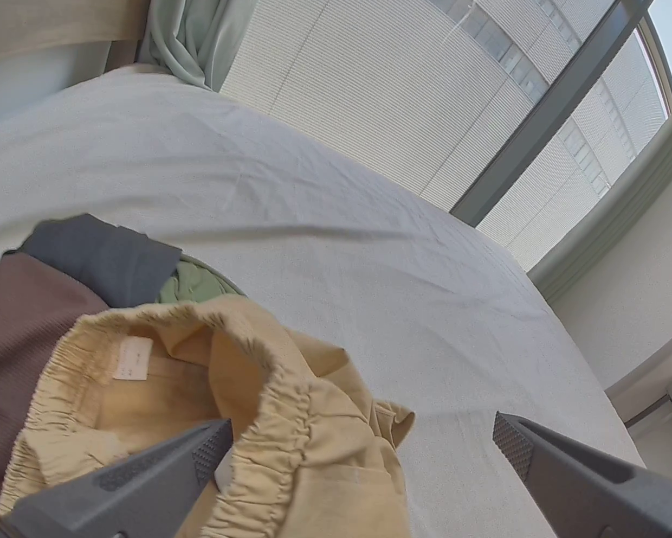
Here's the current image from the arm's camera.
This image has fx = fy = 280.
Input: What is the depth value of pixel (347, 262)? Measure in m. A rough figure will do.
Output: 0.47 m
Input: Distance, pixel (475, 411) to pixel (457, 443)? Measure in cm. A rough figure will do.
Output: 8 cm
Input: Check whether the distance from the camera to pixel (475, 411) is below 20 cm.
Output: no
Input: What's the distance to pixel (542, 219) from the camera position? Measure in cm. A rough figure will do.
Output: 140 cm
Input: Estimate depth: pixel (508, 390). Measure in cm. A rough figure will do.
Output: 43 cm
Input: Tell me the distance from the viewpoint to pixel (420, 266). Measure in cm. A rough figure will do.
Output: 62 cm
